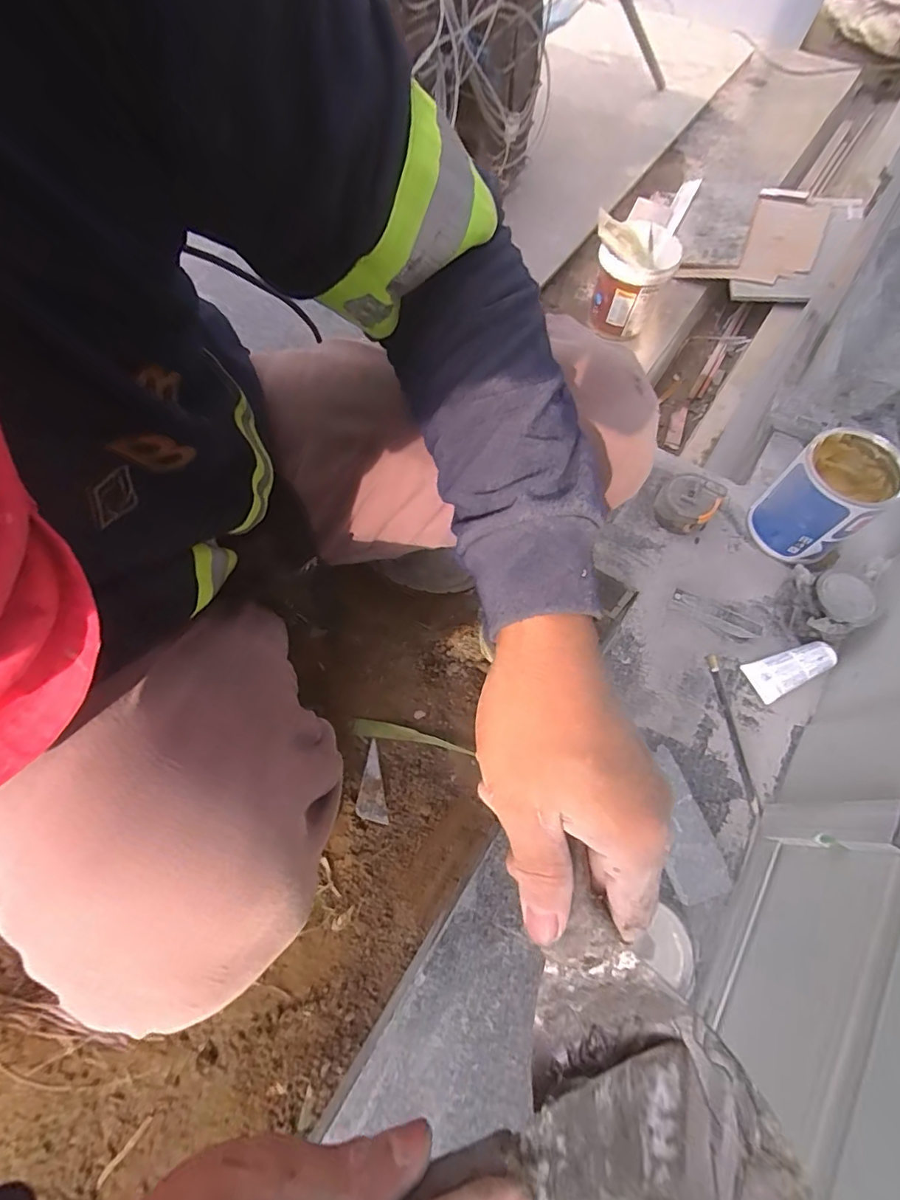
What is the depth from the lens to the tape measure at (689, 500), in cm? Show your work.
Opposite edges: (653, 502), (723, 502)
Actual span across the view ≈ 8.6 cm
Apparent span = 723 - 653 = 70 px
Focal length ≈ 510 px
Distance from the camera = focal length × actual span / apparent span = 510 × 8.6 / 70 = 62.7 cm
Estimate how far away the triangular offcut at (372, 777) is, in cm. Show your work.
Opposite edges: (371, 739), (385, 826)
Actual span across the view ≈ 10.5 cm
Apparent span = √((385 - 371)² + (826 - 739)²) = 88 px
Distance from the camera = focal length × actual span / apparent span = 510 × 10.5 / 88 = 60.9 cm
